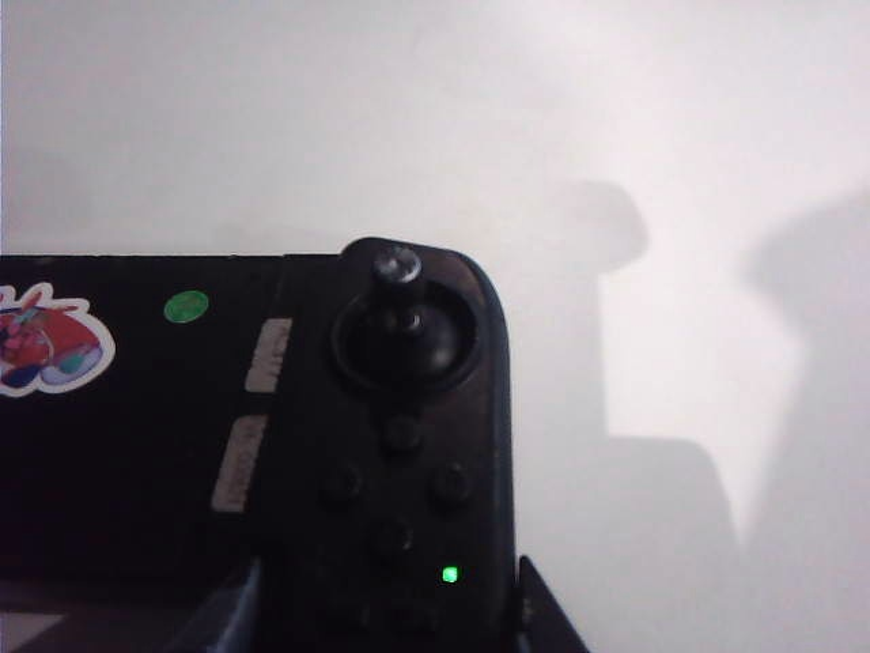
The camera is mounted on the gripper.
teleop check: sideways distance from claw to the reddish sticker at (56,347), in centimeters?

7.8 cm left

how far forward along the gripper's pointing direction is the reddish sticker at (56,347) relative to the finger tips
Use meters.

0.051 m

